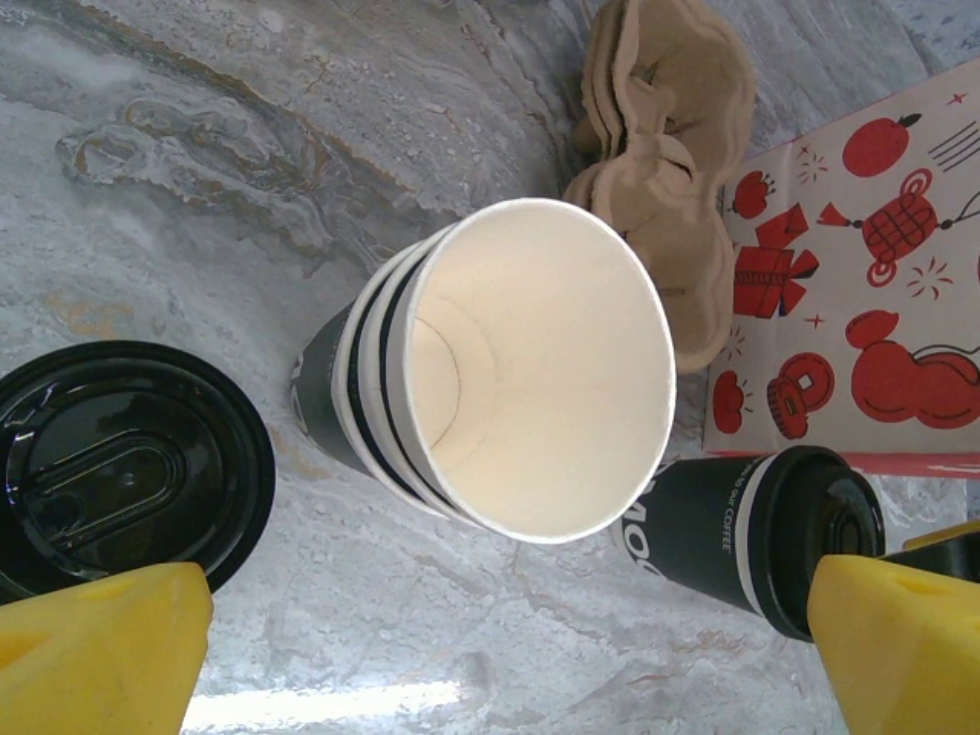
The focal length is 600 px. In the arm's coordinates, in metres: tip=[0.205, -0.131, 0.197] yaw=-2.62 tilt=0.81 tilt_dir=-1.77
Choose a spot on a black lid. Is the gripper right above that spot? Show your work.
Black lid: pixel (138, 460)
Spot straight below the gripper: (274, 513)
Gap right in the image ≈ -0.042 m
Gap up in the image ≈ 0.019 m
Image right, in the arm's axes = (cos(yaw), sin(yaw)) = (cos(-2.62), sin(-2.62)) = (-0.867, -0.498)
Image up, in the arm's axes = (-sin(yaw), cos(yaw)) = (0.498, -0.867)
Move = gap right · image right + gap up · image up = -0.042 · (-0.867, -0.498) + 0.019 · (0.498, -0.867) = (0.046, 0.004) m
Goal = tip + move = (0.205, -0.131) + (0.046, 0.004) = (0.251, -0.127) m
Length of the move = √(0.046² + 0.004²) = 0.046 m
Lined up (within 0.02 m)? 0.046 ≥ 0.02, so no
